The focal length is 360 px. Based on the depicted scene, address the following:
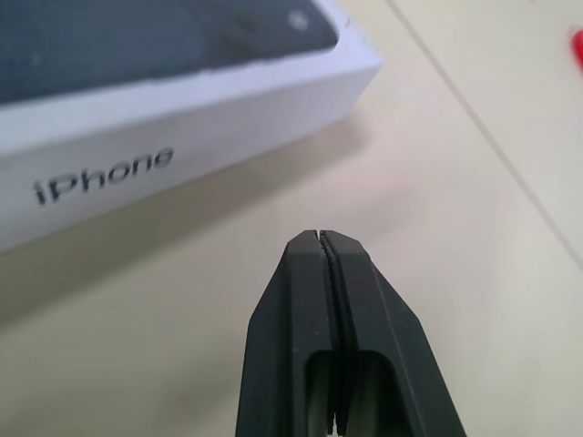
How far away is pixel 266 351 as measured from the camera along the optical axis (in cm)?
6.1

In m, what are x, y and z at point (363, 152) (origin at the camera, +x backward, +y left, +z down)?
(-0.180, -0.039, -0.033)

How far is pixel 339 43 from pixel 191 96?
0.220 feet

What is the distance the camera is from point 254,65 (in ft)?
0.358

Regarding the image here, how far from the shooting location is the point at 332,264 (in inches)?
2.97

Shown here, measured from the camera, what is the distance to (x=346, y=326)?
0.204 ft

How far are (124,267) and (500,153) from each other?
226mm

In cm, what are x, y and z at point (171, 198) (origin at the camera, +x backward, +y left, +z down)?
(-13.1, 4.2, -0.7)

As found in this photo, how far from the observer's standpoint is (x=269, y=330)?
0.211ft

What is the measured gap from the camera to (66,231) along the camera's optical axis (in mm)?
114

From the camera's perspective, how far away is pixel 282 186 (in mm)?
155

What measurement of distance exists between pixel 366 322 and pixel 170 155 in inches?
3.11

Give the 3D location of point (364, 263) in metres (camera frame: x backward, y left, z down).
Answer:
(-0.075, -0.016, 0.009)

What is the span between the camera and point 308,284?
0.227 feet

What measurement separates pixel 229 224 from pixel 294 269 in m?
0.069

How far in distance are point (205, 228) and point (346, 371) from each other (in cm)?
8.5

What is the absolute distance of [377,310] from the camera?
6.4 centimetres
